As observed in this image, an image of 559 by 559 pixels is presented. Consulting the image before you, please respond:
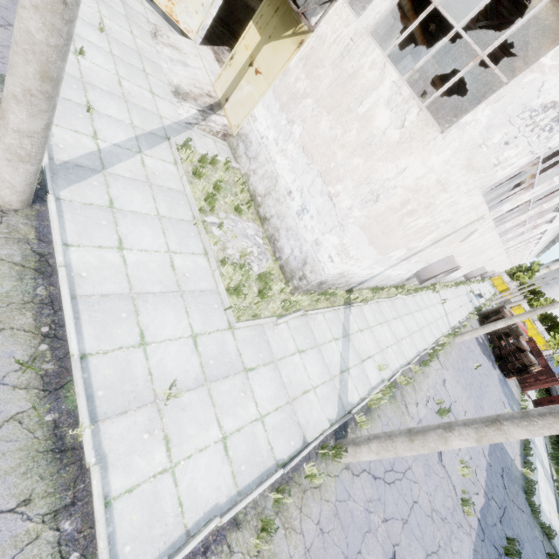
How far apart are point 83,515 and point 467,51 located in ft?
93.5

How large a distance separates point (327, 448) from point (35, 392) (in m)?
5.94

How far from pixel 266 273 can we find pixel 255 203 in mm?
3188

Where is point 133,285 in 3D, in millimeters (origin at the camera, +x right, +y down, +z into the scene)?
(-2809, 109, 5367)

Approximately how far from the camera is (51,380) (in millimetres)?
3881

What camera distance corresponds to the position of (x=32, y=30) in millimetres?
2877

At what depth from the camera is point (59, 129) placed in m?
5.90

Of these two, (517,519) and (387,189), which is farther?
(517,519)

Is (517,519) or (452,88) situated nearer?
(517,519)

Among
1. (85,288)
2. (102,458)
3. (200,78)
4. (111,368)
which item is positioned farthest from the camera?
(200,78)

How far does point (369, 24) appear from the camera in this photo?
283 inches

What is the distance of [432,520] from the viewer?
8.25 meters

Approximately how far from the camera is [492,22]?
1122 centimetres

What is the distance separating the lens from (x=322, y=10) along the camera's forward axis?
314 inches

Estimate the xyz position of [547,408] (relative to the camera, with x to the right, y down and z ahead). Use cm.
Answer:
(438, 211, 457)

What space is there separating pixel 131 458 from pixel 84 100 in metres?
7.87

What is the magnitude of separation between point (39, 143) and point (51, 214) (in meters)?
1.37

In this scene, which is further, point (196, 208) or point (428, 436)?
point (196, 208)

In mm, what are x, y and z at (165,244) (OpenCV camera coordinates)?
(-2593, -785, 6359)

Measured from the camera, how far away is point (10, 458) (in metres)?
3.29

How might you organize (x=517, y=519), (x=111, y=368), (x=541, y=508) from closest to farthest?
(x=111, y=368) < (x=517, y=519) < (x=541, y=508)

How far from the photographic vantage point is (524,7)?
34.7ft

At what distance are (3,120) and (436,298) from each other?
2478cm
